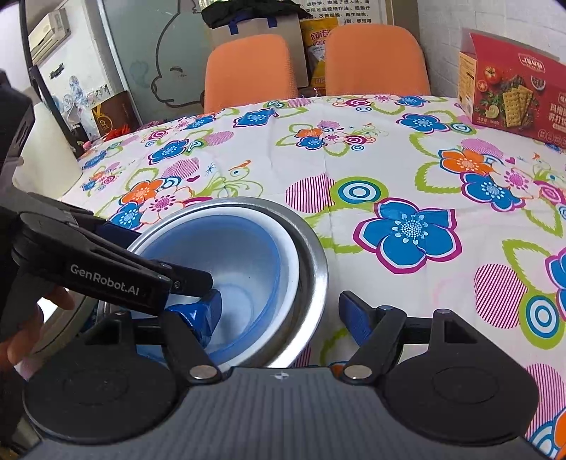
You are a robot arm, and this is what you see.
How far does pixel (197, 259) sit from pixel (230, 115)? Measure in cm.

The distance is about 39 centimetres.

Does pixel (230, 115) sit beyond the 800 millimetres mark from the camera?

No

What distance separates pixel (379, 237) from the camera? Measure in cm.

Estimated at 20 centimetres.

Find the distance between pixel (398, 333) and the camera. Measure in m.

The depth is 0.07 metres.

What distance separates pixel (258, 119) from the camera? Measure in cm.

I'd say 44 centimetres.

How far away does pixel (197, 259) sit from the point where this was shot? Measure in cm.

About 18 centimetres.

